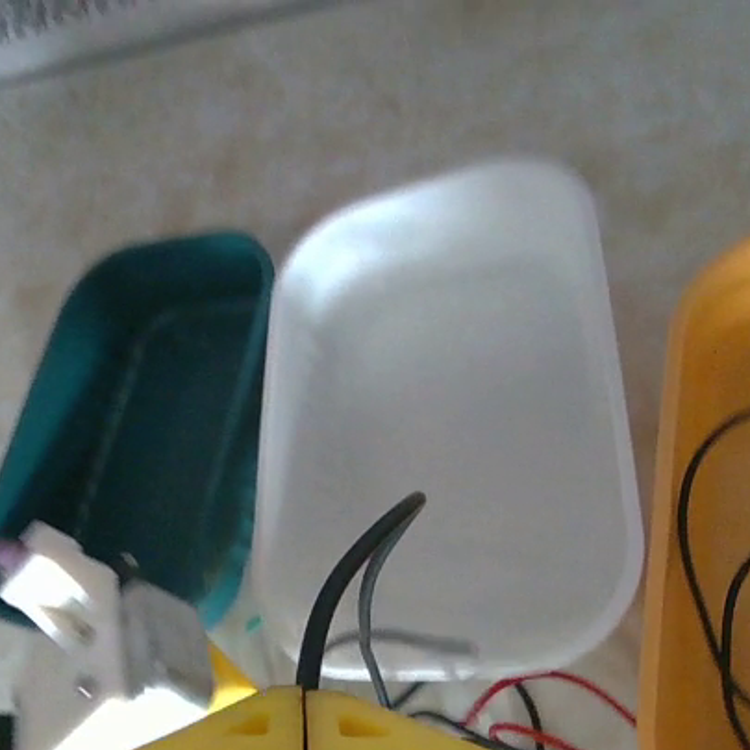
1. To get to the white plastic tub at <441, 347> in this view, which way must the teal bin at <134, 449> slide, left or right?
right
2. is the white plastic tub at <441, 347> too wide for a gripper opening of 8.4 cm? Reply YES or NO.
YES
